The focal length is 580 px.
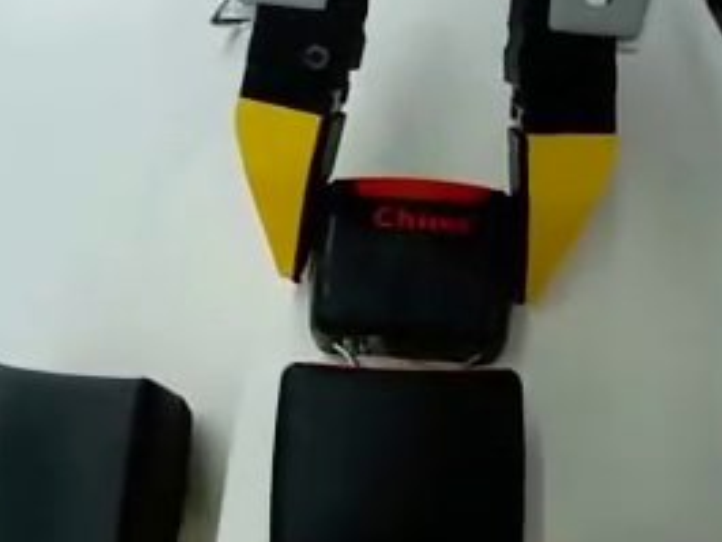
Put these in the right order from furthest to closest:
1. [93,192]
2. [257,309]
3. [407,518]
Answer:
[93,192]
[257,309]
[407,518]

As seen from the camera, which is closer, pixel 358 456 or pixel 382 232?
pixel 358 456

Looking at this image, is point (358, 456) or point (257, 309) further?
point (257, 309)

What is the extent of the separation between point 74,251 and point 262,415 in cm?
8.5

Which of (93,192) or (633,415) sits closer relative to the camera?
(633,415)

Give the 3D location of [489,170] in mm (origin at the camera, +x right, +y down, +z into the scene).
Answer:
(41, -32, 179)

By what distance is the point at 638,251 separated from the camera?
16.2 cm

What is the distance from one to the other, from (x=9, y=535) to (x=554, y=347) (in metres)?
0.14

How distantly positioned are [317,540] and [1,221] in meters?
0.16

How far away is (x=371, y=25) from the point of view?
0.22 meters

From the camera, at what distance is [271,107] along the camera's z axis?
0.420 feet

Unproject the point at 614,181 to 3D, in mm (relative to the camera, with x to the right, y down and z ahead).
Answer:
(83, -30, 176)

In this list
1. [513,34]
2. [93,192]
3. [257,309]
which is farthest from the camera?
[93,192]

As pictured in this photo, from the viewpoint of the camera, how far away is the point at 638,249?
16.2 cm

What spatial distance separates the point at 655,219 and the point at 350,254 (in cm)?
10.2

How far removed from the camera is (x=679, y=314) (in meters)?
0.15

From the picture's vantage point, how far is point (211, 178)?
183mm

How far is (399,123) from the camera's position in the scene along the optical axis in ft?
0.63

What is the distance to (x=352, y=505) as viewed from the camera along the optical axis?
97mm

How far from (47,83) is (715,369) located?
0.27 meters

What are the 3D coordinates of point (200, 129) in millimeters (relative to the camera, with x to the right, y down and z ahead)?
(-57, -50, 195)

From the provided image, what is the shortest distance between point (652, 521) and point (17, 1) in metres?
0.38

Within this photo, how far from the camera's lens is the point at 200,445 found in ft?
0.45
